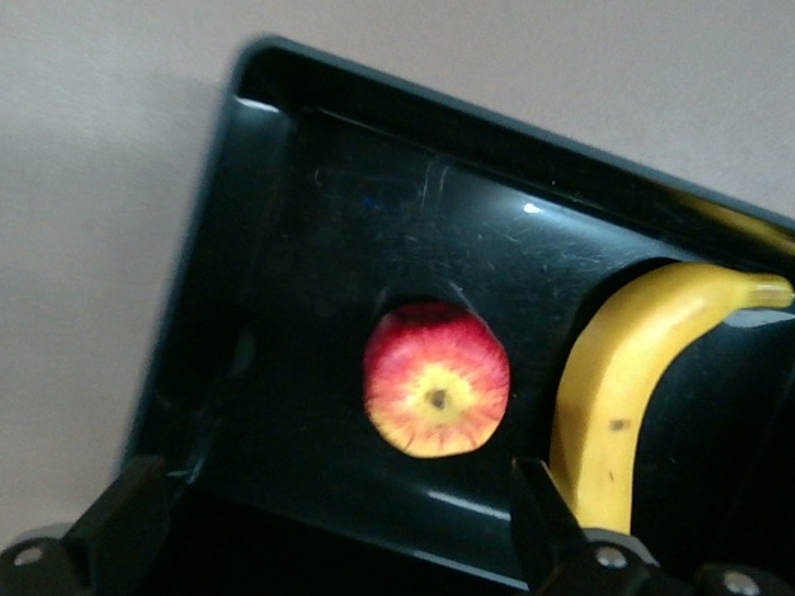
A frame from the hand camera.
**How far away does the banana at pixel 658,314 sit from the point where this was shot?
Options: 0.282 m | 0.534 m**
0.282 m

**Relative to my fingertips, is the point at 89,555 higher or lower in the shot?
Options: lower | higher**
lower

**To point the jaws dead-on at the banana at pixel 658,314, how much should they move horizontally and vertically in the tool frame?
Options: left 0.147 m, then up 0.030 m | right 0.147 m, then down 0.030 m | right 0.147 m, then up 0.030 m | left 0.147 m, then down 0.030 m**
right 0.147 m, then up 0.030 m

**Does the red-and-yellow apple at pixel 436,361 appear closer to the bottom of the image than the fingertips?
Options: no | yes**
no

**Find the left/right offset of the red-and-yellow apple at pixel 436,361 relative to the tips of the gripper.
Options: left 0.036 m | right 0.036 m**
right 0.036 m

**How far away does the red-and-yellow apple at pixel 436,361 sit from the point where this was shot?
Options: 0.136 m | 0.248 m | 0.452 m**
0.248 m

